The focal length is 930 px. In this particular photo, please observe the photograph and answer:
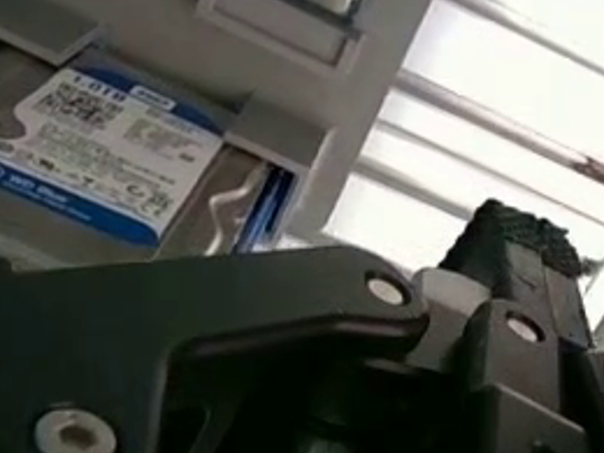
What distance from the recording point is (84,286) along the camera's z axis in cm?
9.2

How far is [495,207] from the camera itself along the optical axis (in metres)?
0.165

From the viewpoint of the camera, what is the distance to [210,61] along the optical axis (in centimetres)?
36.8

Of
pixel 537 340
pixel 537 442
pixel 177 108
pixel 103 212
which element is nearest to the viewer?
pixel 537 442

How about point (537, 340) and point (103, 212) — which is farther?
point (103, 212)

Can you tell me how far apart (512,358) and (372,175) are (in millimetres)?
279

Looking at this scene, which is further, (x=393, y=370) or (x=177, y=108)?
(x=177, y=108)

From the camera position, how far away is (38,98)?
0.322 m

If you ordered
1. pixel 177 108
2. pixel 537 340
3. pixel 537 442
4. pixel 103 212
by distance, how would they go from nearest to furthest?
1. pixel 537 442
2. pixel 537 340
3. pixel 103 212
4. pixel 177 108

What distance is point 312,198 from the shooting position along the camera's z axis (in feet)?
1.274

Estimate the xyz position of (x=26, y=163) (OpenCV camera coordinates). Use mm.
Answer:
(-79, -17, 287)

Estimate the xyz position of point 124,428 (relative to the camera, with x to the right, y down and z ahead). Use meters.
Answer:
(-0.014, 0.016, 0.077)

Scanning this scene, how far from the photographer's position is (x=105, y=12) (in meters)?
0.368

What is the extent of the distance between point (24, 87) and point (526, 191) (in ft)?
0.629

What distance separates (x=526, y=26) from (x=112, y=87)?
6.02 inches

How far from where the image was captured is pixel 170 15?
14.31 inches

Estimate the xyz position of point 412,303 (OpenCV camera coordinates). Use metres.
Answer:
(0.014, 0.009, 0.113)

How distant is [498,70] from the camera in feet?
1.171

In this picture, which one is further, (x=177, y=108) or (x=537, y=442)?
(x=177, y=108)

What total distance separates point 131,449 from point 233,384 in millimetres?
23

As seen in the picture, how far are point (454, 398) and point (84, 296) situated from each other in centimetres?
4.2

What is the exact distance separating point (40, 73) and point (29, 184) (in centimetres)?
7.2

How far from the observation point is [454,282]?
0.134 metres
